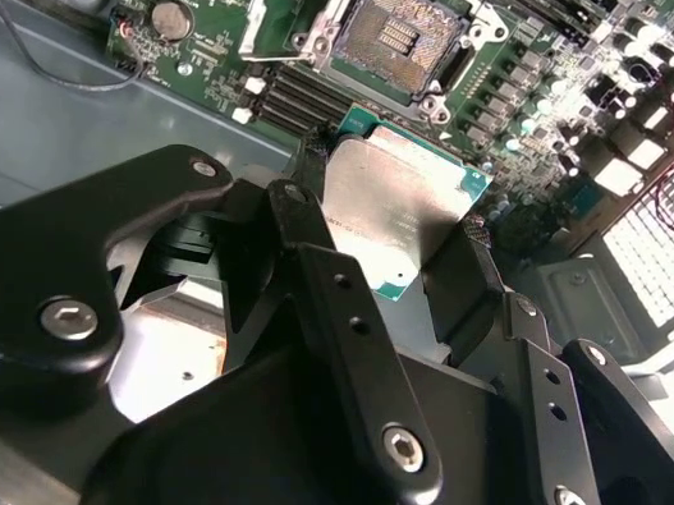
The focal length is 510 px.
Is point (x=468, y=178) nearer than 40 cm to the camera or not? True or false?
True
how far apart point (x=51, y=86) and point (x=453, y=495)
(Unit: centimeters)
Approximately 26.7 cm
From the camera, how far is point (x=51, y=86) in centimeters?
Approximately 25.1 cm
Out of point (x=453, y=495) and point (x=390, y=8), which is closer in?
Point (x=453, y=495)
